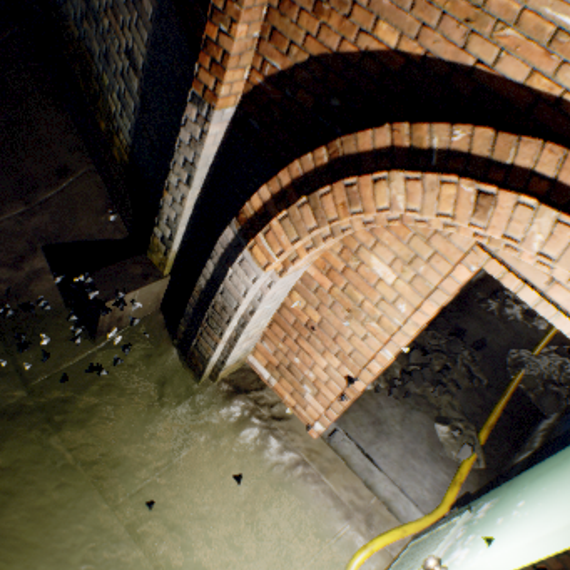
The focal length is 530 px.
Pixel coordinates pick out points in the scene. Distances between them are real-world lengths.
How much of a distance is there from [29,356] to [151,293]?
1172mm

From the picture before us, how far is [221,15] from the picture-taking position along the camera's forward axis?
10.8 feet

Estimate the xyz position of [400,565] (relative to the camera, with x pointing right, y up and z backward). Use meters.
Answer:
(0.77, -1.93, -3.64)

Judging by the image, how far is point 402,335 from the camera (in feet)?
12.1

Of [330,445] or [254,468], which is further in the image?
[330,445]

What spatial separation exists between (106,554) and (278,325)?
2.21m

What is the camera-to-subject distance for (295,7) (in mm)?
3178

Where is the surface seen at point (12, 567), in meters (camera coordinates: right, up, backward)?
(-1.89, -1.97, -3.29)

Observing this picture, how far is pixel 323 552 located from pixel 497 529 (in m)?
1.59

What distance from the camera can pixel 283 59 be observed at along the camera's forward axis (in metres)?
3.38

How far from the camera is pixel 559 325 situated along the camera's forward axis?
308 centimetres

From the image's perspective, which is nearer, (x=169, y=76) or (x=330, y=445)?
(x=169, y=76)

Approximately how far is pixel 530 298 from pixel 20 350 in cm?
262

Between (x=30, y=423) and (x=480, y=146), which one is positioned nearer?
(x=480, y=146)

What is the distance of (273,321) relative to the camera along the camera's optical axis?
4448mm

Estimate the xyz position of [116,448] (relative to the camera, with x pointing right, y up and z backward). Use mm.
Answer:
(-1376, -1339, -4077)

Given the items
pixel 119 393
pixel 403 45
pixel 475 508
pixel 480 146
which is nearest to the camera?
pixel 480 146

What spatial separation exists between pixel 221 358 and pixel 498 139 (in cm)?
261

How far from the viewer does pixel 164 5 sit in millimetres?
3880

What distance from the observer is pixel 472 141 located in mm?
2648

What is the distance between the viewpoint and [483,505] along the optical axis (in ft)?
11.6

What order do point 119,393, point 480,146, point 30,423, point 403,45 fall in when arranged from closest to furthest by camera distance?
1. point 480,146
2. point 403,45
3. point 30,423
4. point 119,393

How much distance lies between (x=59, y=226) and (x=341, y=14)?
2.98 meters
